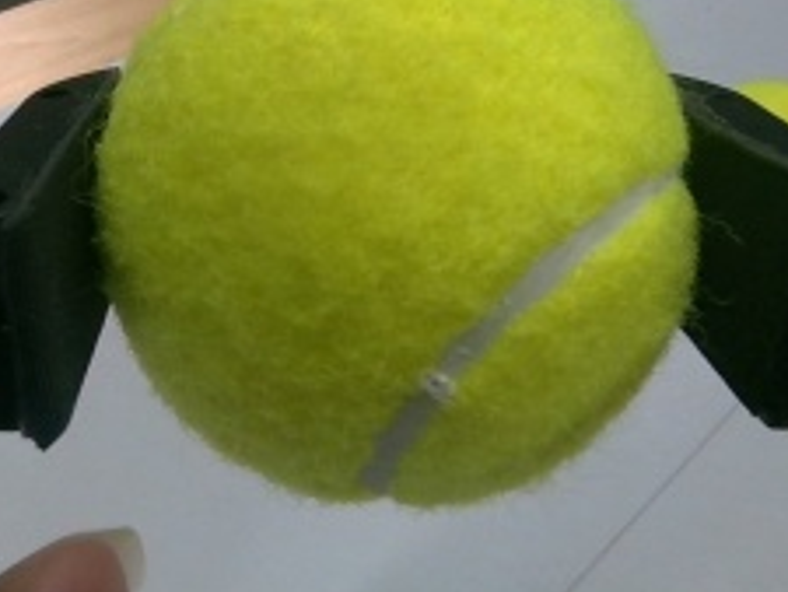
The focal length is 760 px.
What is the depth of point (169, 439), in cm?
25.3
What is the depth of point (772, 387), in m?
0.09
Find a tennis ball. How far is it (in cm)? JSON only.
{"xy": [397, 215], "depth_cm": 7.1}
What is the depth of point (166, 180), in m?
0.08
